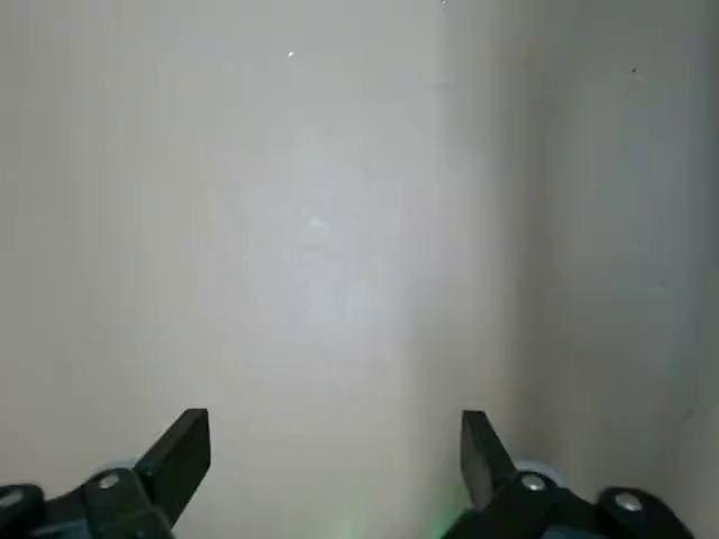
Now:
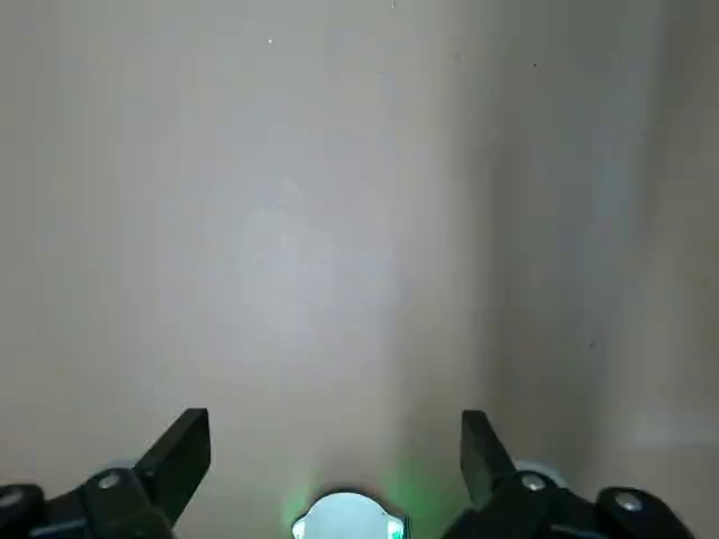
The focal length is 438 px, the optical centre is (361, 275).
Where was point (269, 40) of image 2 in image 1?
[293, 53]
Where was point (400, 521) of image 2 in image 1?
out of view
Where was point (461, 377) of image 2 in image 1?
[520, 439]
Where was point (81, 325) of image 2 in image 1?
[102, 368]
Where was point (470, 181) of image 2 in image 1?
[539, 217]
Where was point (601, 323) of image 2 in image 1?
[699, 386]
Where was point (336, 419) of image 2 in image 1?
[375, 476]
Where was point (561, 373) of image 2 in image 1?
[643, 440]
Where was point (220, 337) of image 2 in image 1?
[247, 386]
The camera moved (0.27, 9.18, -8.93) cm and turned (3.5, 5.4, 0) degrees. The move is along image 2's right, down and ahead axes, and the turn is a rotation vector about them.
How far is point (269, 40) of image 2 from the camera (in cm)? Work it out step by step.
Match in image 1: (293, 53)
Lens distortion: small
Corrected for the turn = (293, 53) rotated by (-3.5, -5.4, 0) degrees = (253, 82)
Shift in y = 82 - 40 = 42 px
Pixels from centre = 82 - 275 = -193 px
Depth = (focal length * move down - pixels from centre * move ahead) / shift = (438 * 9.18 - (-193) * (-8.93)) / 42 = (4020.84 - 1723.49) / 42 = 2297.35 / 42 = 54.7 cm
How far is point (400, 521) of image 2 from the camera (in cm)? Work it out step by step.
Match in image 1: out of view, so can't triangulate
Depth by eye: about 68.8 cm
